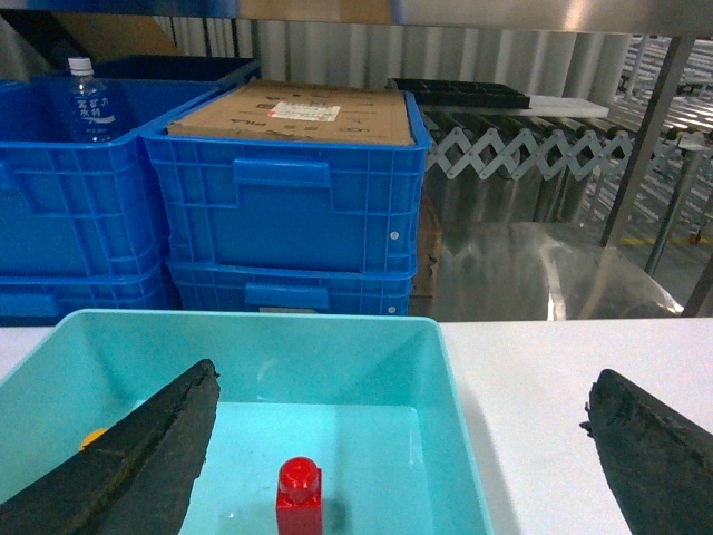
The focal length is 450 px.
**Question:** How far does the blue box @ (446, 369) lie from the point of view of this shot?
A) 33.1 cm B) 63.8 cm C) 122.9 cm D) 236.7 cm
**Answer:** A) 33.1 cm

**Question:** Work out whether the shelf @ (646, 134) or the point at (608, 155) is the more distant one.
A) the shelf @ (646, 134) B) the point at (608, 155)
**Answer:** B) the point at (608, 155)

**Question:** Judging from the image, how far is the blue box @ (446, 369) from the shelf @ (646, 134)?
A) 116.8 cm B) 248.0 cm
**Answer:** A) 116.8 cm

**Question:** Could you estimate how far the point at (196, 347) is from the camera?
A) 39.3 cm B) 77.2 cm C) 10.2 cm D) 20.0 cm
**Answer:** A) 39.3 cm

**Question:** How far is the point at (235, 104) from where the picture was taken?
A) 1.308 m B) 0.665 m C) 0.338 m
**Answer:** B) 0.665 m

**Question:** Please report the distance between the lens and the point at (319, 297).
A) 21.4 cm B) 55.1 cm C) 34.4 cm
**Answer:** B) 55.1 cm

